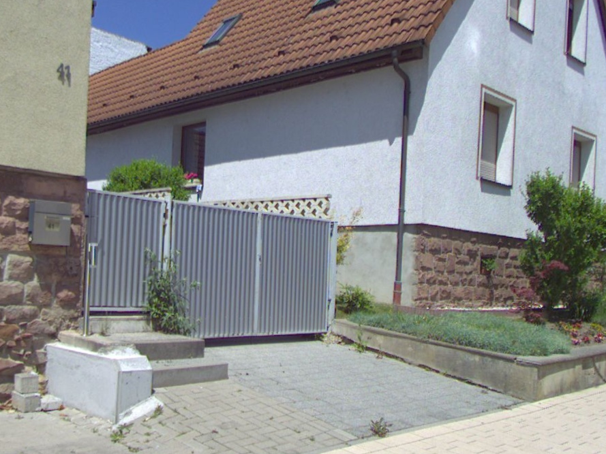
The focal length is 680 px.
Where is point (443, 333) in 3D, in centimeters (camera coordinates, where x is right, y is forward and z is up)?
(158, 818, -121)

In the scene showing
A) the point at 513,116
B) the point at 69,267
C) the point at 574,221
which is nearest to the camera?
the point at 69,267

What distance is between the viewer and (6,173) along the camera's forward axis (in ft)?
17.9

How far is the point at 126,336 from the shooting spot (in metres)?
5.95

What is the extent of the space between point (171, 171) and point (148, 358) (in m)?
8.19

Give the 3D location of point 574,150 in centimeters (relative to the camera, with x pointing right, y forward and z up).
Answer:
(523, 1466, 142)

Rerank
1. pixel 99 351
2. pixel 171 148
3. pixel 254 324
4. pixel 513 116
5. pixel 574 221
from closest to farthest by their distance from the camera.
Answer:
pixel 99 351
pixel 254 324
pixel 574 221
pixel 513 116
pixel 171 148

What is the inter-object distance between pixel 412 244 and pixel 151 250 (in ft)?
16.5

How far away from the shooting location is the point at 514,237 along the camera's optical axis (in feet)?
42.1

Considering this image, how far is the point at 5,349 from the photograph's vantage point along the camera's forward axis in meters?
5.48

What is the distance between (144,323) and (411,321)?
3423 millimetres

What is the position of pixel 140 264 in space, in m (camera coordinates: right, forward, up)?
(-1.63, 6.62, -0.36)

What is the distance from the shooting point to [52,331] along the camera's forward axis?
19.1ft

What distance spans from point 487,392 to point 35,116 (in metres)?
5.23

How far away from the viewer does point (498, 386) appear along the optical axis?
764 centimetres

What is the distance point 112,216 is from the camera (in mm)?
6396

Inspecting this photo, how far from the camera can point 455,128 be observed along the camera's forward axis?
36.9 ft

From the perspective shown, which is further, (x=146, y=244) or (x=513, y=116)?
(x=513, y=116)

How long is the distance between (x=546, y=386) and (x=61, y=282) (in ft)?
16.6

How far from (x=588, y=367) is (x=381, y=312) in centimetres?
243

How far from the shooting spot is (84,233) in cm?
608

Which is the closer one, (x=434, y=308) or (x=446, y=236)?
(x=434, y=308)

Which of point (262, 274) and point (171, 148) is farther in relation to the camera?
point (171, 148)
